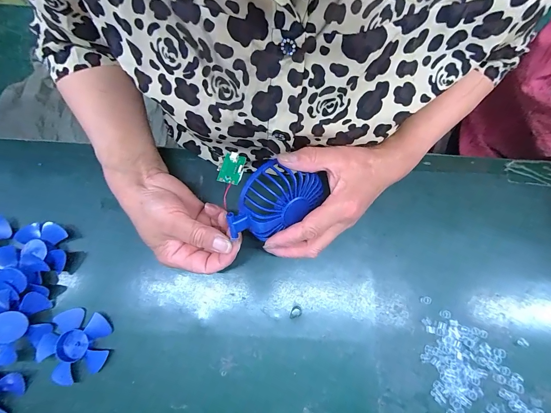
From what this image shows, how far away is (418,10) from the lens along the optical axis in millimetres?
189

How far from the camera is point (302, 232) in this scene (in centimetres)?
26.2

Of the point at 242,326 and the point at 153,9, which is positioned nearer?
the point at 153,9

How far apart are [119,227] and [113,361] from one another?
0.15 meters

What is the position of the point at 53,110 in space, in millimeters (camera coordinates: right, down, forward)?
(-734, -317, 949)

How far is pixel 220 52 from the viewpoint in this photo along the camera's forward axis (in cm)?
20.2

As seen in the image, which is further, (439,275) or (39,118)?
(39,118)

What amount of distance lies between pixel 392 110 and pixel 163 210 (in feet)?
0.73

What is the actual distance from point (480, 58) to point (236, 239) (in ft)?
0.82

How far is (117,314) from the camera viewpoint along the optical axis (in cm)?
32.2

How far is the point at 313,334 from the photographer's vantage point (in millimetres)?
319

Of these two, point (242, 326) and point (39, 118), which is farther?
point (39, 118)

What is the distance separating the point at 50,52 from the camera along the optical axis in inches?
12.16

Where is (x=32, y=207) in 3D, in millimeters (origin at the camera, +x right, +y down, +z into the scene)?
(-297, 2, 351)

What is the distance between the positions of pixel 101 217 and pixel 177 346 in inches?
7.06

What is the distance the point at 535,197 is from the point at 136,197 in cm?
48.1

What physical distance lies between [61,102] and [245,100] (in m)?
1.05

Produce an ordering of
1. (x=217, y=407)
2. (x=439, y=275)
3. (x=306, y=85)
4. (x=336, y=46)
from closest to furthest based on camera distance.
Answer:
(x=336, y=46) → (x=306, y=85) → (x=217, y=407) → (x=439, y=275)

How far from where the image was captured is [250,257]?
1.119 ft

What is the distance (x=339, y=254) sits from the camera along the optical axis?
1.123 feet

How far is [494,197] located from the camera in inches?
14.69

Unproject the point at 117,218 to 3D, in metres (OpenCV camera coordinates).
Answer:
(-0.194, 0.015, 0.353)

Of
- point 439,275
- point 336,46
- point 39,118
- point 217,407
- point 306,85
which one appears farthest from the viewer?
point 39,118
